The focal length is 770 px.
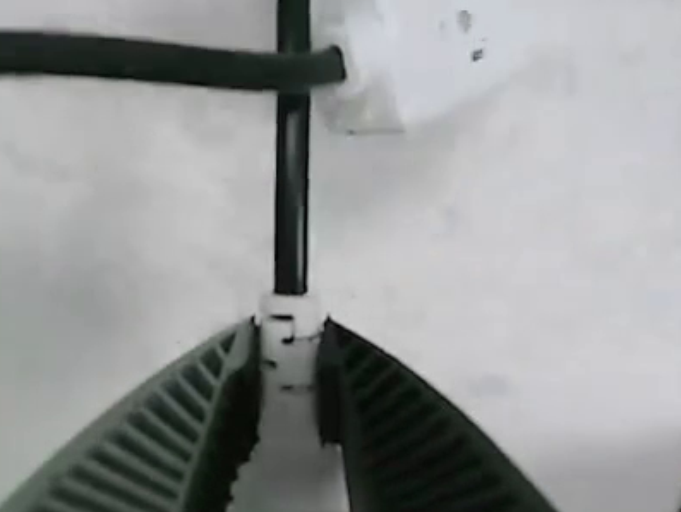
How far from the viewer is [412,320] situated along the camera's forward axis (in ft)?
0.690

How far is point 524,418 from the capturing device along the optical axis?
22.2 cm

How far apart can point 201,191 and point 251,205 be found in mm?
13

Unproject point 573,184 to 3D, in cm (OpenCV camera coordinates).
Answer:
(5.9, -1.8, 19.6)

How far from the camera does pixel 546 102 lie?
0.187 metres

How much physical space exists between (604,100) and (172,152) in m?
0.107

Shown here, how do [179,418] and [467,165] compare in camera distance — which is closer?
[179,418]

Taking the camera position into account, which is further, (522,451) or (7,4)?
(522,451)

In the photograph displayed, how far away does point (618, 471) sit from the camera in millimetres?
229

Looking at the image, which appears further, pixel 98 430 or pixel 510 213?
pixel 510 213

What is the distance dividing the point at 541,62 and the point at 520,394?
91mm

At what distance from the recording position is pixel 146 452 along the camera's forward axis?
3.92 inches

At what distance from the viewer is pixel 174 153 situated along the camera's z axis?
0.193 m

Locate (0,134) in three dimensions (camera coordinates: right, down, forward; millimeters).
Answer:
(-85, -30, 192)

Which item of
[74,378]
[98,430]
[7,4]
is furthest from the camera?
[74,378]

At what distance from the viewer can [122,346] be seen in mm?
217

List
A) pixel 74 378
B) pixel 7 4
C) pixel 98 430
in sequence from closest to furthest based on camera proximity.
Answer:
pixel 98 430 < pixel 7 4 < pixel 74 378

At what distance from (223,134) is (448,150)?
2.21 inches

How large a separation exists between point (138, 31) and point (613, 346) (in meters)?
0.148

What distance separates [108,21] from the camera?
179 mm

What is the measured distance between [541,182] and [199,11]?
0.094 metres

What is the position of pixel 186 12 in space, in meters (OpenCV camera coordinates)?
(-0.036, -0.057, 0.178)

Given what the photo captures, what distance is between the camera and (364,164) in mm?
194
